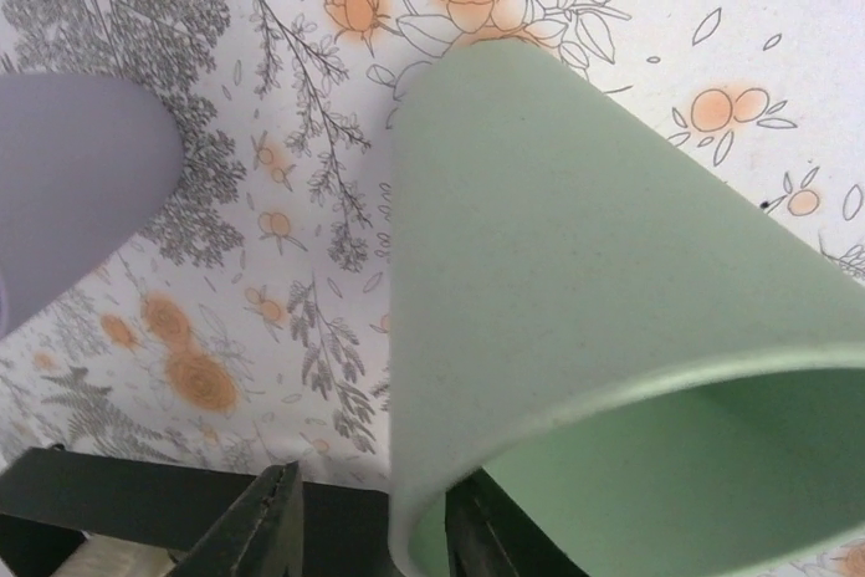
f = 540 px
**Which way does the mint-green tumbler seen at (579, 311) need to move, left or right, to be horizontally centred in the photo?
A) left
B) right**
A

**Which vertical direction, in this photo, should the gripper move to close the distance between itself and the mint-green tumbler seen at (579, 311)?
A) down
B) up**
B

